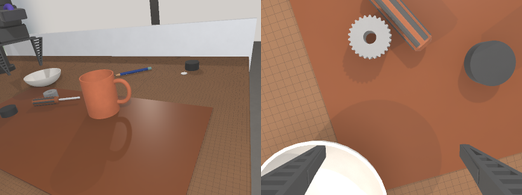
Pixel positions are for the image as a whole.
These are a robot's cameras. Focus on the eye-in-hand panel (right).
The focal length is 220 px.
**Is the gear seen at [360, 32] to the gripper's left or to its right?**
left

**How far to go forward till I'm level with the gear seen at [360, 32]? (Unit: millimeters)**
65

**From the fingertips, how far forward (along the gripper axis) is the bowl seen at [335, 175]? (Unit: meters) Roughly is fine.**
0.08

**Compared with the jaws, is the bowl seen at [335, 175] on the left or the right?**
left

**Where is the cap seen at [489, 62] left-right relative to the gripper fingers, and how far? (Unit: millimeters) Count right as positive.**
+92

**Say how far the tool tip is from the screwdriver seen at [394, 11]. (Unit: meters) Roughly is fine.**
0.12

